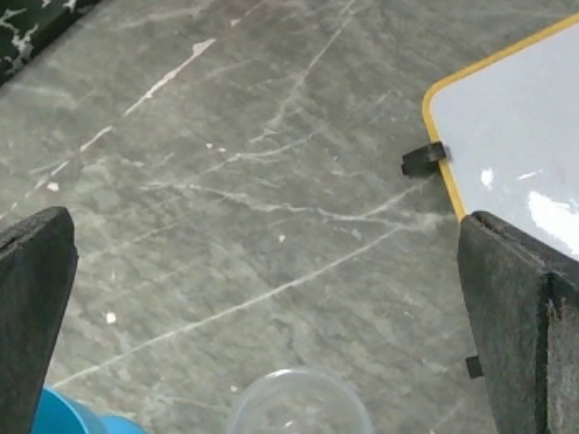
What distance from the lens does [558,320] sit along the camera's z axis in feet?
0.33

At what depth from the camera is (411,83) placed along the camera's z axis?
51.6 cm

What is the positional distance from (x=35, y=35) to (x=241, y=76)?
0.561 ft

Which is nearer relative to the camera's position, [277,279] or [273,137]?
[277,279]

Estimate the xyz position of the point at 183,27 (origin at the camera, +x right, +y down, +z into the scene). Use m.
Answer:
(-0.089, -0.160, 0.536)

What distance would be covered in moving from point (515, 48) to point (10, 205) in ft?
1.26

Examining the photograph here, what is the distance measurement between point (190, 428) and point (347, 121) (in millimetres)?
247

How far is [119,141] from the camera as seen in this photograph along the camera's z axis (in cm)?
50.1

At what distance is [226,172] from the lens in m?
0.49

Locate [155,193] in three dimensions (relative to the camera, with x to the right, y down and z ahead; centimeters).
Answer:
(-10.0, -1.8, 48.7)

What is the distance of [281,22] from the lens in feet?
1.76

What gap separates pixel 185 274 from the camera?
46.6 cm

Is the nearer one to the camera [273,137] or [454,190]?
[454,190]

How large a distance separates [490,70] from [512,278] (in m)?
0.37

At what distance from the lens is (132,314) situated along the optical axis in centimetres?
45.8

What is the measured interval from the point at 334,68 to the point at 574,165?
7.98 inches

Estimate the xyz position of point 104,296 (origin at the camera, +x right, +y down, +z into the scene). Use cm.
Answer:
(-12.9, 5.5, 46.2)

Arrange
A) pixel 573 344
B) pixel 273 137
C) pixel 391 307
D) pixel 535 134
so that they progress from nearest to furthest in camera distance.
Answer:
pixel 573 344, pixel 535 134, pixel 391 307, pixel 273 137

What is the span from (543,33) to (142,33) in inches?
12.47

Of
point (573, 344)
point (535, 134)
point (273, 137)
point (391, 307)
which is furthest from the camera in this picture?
point (273, 137)

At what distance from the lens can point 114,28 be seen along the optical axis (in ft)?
1.76

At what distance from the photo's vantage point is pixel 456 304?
1.504ft

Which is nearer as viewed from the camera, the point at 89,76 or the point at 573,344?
the point at 573,344
